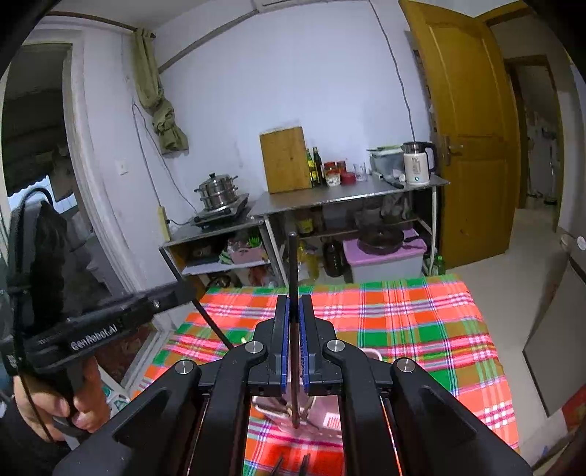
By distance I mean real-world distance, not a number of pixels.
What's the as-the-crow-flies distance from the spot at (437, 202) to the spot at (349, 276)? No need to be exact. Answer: roughly 88 centimetres
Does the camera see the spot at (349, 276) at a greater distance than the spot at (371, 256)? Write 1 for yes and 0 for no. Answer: 1
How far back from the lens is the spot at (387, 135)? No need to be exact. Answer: roughly 137 centimetres
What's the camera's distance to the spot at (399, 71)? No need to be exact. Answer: roughly 112 centimetres
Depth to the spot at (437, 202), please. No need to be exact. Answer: roughly 125 centimetres
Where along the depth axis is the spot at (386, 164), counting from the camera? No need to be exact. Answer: roughly 130 centimetres
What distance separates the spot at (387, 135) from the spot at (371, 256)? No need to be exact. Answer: roughly 88 centimetres
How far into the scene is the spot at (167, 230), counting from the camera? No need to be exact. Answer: roughly 137 centimetres
